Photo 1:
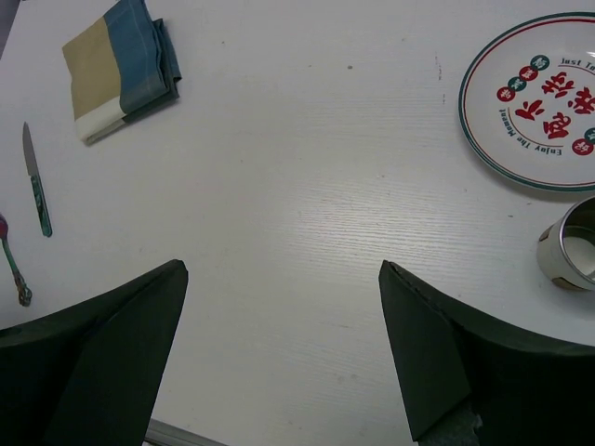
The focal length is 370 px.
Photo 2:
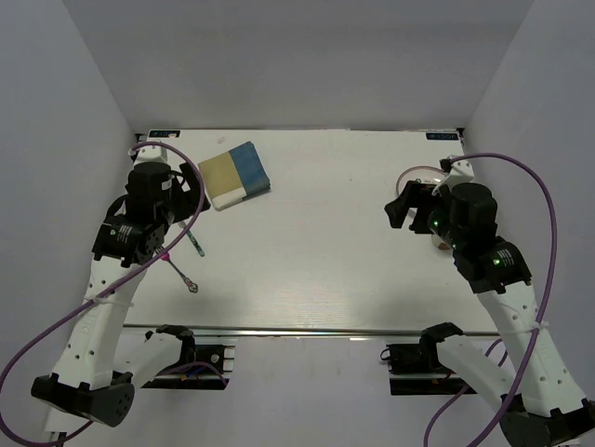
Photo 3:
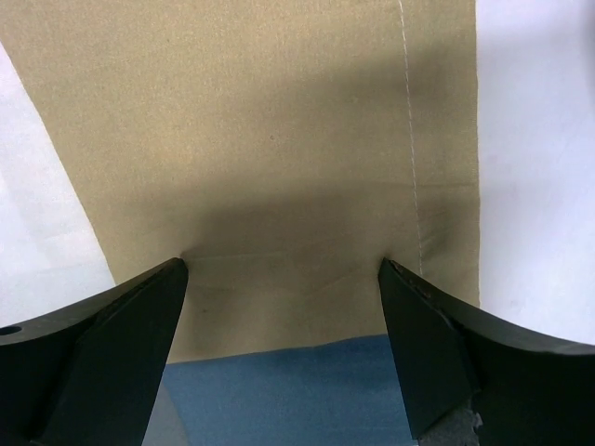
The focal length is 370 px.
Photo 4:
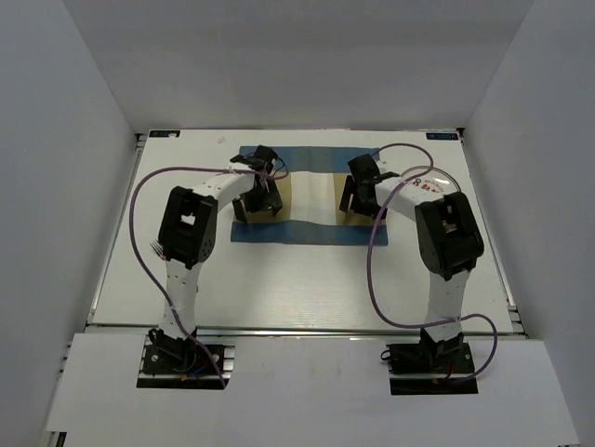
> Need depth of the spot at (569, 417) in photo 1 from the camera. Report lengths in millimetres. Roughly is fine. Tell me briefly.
Looks like 52 millimetres.
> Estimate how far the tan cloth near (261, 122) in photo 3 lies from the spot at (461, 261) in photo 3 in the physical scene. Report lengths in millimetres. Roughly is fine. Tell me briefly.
Approximately 95 millimetres.
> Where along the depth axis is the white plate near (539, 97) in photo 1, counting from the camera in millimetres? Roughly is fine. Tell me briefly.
391 millimetres from the camera.
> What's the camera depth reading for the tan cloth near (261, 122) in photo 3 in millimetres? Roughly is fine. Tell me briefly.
129 millimetres from the camera.
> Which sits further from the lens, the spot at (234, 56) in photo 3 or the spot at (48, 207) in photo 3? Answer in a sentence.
The spot at (48, 207) in photo 3, it's more distant.
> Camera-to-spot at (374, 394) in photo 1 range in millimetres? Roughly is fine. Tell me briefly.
About 377 millimetres from the camera.
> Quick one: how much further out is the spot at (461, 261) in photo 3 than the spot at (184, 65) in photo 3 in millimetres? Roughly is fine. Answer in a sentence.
The spot at (461, 261) in photo 3 is farther by 23 millimetres.
